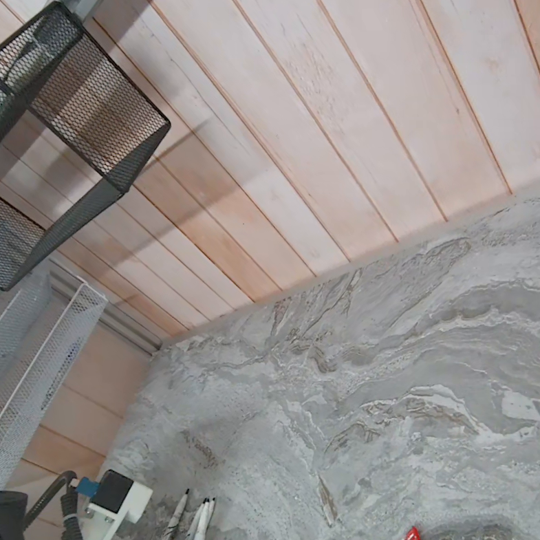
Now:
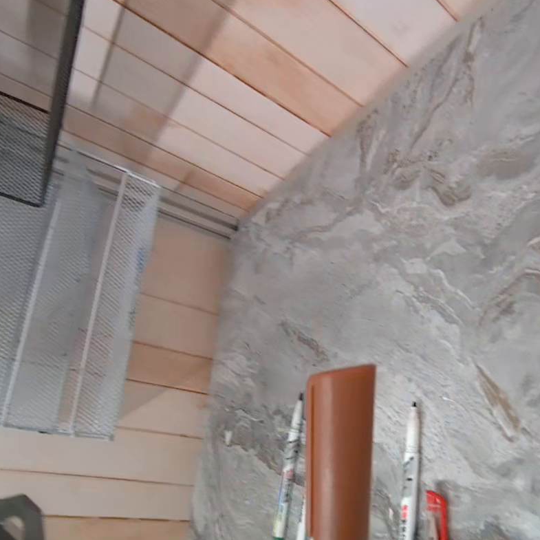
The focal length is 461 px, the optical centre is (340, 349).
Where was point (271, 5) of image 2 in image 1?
[234, 215]
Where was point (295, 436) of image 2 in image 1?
[174, 523]
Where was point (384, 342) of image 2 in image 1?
[263, 456]
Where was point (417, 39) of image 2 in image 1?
[325, 263]
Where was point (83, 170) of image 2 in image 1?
[46, 271]
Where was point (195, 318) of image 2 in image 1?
[99, 414]
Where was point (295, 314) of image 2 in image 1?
[196, 426]
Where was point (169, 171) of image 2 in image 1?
[116, 289]
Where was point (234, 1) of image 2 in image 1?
[210, 205]
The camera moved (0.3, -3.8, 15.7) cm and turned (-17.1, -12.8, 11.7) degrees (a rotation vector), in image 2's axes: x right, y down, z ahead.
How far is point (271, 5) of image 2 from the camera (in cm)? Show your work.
Match in image 1: (234, 215)
Lens distortion: small, but non-square pixels can throw off triangulation
Depth by eye ≈ 44.0 cm
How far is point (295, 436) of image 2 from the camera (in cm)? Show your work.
Match in image 1: (174, 523)
Lens distortion: small, but non-square pixels can throw off triangulation
Depth by eye ≈ 46.4 cm
